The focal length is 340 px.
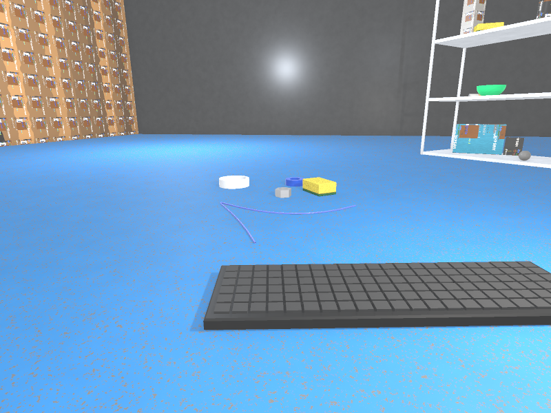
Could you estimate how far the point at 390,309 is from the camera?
0.35 metres

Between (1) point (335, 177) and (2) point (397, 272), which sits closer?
(2) point (397, 272)

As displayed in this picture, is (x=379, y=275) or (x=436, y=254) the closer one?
(x=379, y=275)

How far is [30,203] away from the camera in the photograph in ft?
2.83

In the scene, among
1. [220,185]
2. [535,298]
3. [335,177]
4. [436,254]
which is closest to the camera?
[535,298]

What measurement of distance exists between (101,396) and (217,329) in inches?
4.49

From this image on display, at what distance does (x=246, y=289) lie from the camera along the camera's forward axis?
0.40 meters

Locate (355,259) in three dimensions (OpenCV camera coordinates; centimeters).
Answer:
(12.3, 8.1, 51.7)

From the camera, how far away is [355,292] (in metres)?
0.39

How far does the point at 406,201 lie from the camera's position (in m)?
0.85

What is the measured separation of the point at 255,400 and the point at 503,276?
0.35 meters

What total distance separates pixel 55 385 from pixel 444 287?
40.5 centimetres

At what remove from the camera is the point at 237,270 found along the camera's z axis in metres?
0.45

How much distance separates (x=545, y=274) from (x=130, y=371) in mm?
489

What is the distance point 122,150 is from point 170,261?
1.88 metres

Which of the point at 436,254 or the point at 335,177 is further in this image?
the point at 335,177

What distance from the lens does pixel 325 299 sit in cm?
37.5

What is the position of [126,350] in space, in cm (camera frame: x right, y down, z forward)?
(-14.2, 13.7, 32.1)

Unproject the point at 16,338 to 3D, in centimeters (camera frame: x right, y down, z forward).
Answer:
(-26.1, 13.3, 33.9)

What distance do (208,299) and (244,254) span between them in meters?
0.14

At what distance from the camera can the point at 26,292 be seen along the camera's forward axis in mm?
426

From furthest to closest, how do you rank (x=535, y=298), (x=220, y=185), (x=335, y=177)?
(x=335, y=177) → (x=220, y=185) → (x=535, y=298)

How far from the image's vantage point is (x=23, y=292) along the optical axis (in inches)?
16.86
